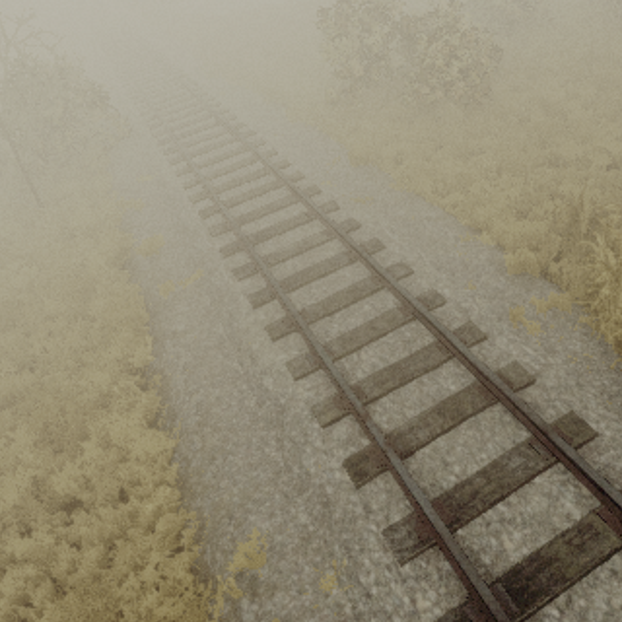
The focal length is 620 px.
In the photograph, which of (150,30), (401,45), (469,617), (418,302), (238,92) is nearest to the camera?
(469,617)

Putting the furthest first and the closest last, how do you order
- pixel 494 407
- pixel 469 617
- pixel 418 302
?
1. pixel 418 302
2. pixel 494 407
3. pixel 469 617

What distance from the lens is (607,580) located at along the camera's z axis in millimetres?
5687

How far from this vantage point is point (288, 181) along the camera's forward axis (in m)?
13.8

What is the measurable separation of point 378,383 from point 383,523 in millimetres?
1941

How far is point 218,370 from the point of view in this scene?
9.89m

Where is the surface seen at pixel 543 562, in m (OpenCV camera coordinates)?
(2.15, 2.25, 5.94)

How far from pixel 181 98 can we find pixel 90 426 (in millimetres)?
16389

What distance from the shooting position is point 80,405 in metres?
10.6

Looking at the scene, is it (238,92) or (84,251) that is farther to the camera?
(238,92)

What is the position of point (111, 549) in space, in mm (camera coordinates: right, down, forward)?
(-2359, 2800, 8667)

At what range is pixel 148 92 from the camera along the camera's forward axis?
2480 centimetres

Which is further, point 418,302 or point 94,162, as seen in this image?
point 94,162

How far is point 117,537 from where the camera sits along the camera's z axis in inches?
340

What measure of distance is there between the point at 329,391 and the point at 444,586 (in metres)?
3.01

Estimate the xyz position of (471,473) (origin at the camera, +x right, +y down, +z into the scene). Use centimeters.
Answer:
(176, 170, 695)

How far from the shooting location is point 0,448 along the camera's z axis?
1016 centimetres

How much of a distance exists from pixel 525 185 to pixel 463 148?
2271 mm

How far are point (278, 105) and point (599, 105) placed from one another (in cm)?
1052

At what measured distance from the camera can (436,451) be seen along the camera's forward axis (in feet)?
24.0

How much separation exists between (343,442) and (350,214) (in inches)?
222

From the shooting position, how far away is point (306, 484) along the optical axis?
767 centimetres

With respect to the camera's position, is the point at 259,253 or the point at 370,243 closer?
the point at 370,243
